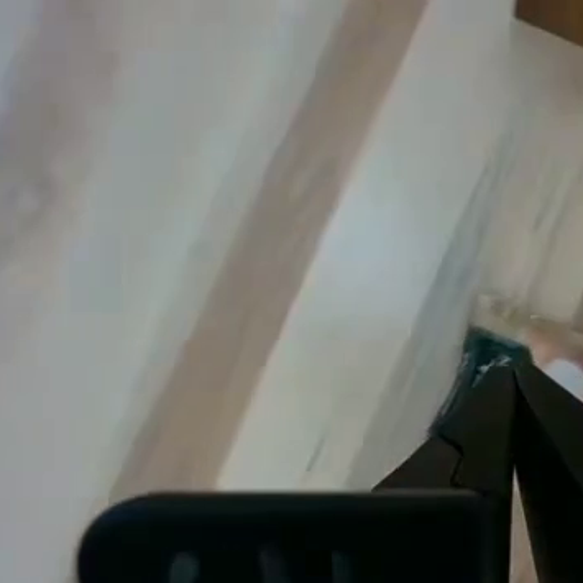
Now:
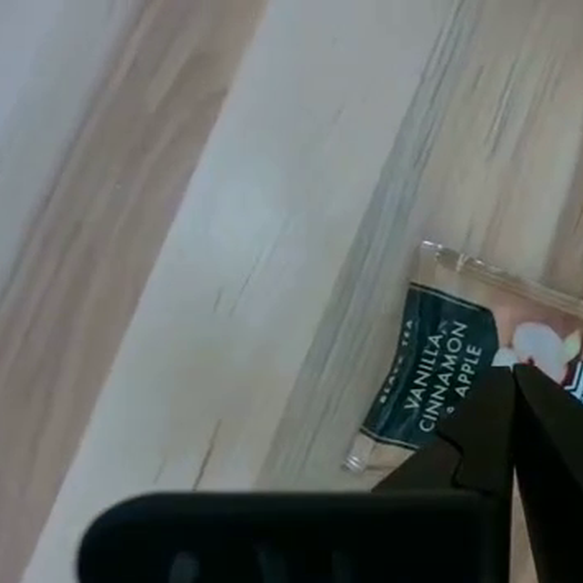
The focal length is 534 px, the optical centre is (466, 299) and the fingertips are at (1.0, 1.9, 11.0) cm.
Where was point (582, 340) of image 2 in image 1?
out of view
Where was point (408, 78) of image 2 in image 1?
[473, 169]
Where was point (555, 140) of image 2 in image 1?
out of view
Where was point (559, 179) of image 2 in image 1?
out of view
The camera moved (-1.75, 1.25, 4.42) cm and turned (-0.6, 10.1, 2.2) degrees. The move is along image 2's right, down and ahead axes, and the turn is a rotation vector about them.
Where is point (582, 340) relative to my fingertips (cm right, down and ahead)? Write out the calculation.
In image 1: out of view, so can't triangulate
Depth by eye ≈ 15.7 cm
Right of the camera = (x - centre x) · depth / focal length = (582 - 466) · 15.7 / 534 = 3.4 cm
Down from the camera = (y - centre y) · depth / focal length = (340 - 299) · 15.7 / 534 = 1.2 cm
Offset = (right, down, depth) - fingertips = (3.4, 1.2, 15.7) - (1.0, 1.9, 11.0) = (2.4, -0.7, 4.7) cm
Between the fingers? no
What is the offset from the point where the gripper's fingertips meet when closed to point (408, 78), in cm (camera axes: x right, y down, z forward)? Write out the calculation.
In image 1: (473, 169)
Lens distortion: small
Without the rotation = (473, 169) rotated by (0.6, -10.1, -2.2) degrees = (373, 163)
Disparity in y = 163 - 78 = 85 px
Pixels from centre = 163 - 299 = -136 px
Depth = (focal length · move down - pixels from centre · move ahead) / disparity = (534 · 1.25 - (-136) · 4.42) / 85 = (667.5 - (-601.12)) / 85 = 1268.62 / 85 = 14.9 cm
Right of the camera = (x - centre x) · depth / focal length = (408 - 466) · 14.9 / 534 = -1.6 cm
Down from the camera = (y - centre y) · depth / focal length = (78 - 299) · 14.9 / 534 = -6.2 cm
Offset = (right, down, depth) - fingertips = (-1.6, -6.2, 14.9) - (1.0, 1.9, 11.0) = (-2.6, -8.1, 3.9) cm
Between the fingers? no
